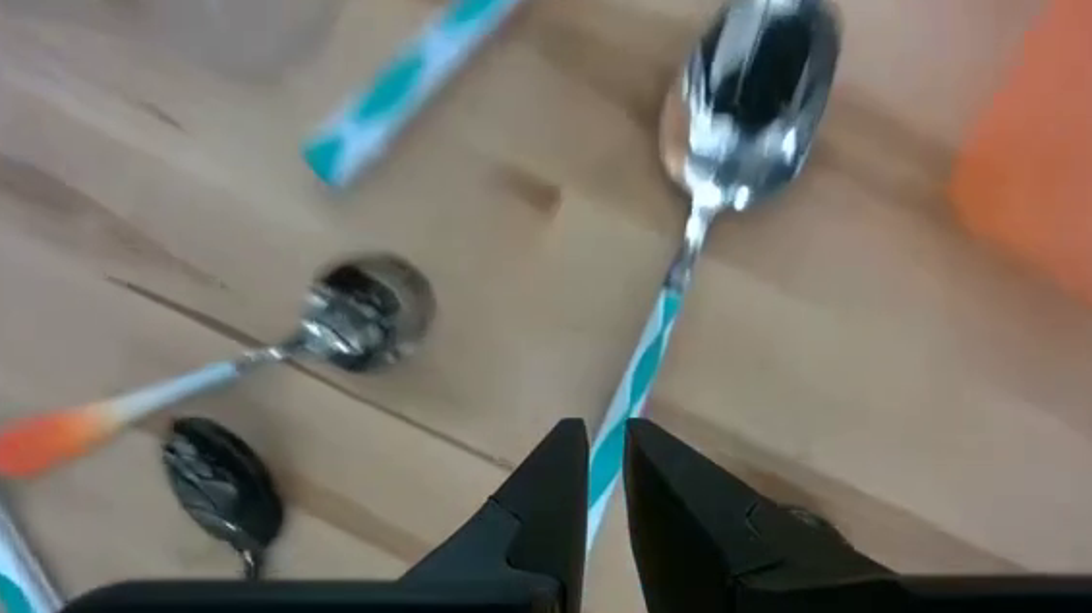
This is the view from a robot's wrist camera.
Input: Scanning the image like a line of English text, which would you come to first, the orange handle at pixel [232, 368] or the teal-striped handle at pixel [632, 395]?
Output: the orange handle
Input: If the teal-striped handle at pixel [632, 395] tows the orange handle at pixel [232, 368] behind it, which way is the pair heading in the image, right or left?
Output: right
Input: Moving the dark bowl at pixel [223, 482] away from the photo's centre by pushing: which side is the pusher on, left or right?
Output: right
